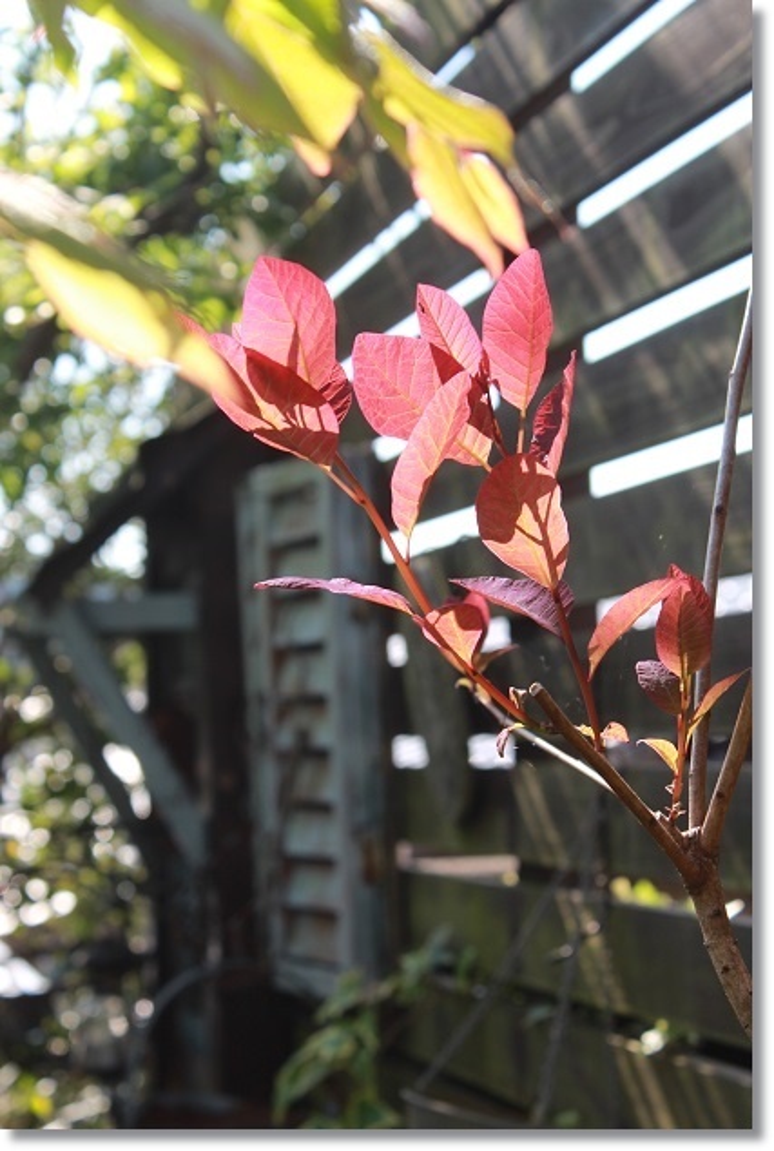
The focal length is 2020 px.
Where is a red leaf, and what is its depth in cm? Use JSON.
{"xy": [428, 450], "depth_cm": 78.8}
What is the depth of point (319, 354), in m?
0.795
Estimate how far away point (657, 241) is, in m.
1.204
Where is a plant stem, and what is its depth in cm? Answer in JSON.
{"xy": [718, 546], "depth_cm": 83.7}
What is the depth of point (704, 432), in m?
1.143
